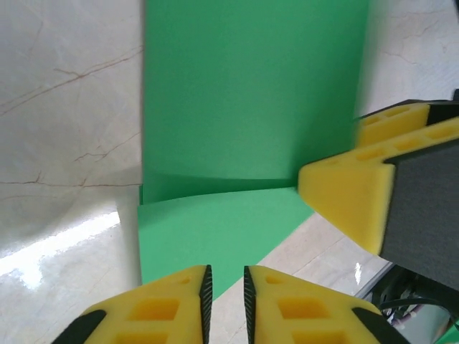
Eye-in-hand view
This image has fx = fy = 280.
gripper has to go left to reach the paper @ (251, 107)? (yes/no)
no
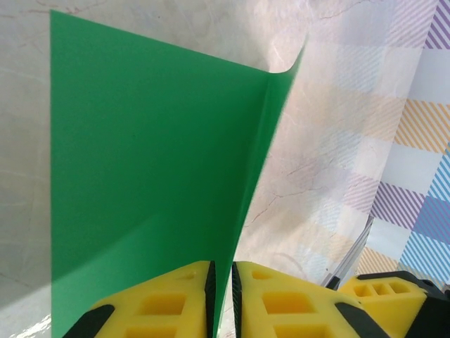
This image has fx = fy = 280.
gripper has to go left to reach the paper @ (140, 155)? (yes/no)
yes
